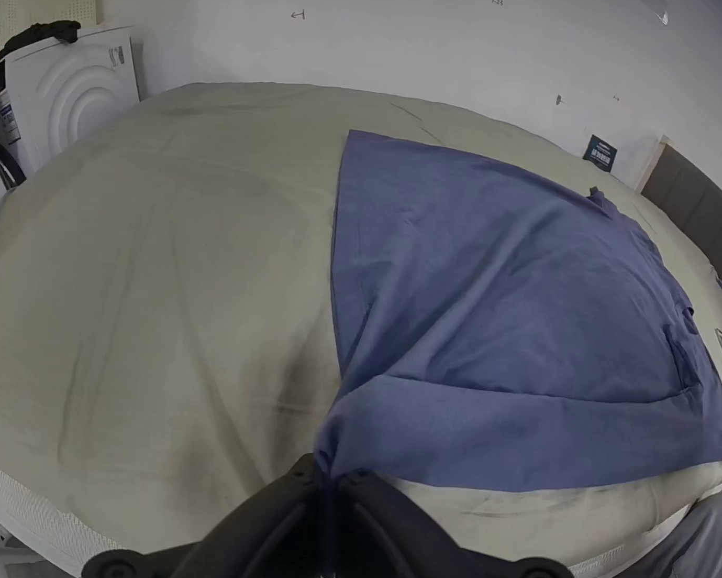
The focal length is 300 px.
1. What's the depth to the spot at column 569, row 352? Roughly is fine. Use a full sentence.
The estimated depth of the spot at column 569, row 352 from the camera is 0.20 m.
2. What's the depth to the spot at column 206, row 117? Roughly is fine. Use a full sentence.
The estimated depth of the spot at column 206, row 117 from the camera is 0.47 m.
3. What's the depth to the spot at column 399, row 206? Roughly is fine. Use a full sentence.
The estimated depth of the spot at column 399, row 206 from the camera is 0.29 m.
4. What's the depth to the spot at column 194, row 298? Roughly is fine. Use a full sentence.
The estimated depth of the spot at column 194, row 298 from the camera is 0.18 m.
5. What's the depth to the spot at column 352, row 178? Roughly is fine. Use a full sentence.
The estimated depth of the spot at column 352, row 178 from the camera is 0.32 m.
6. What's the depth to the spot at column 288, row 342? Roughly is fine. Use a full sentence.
The estimated depth of the spot at column 288, row 342 from the camera is 0.17 m.
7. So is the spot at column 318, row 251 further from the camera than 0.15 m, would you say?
Yes
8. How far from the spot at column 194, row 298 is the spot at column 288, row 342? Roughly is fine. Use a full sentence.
Taking depth into account, the spot at column 288, row 342 and the spot at column 194, row 298 are 0.08 m apart.
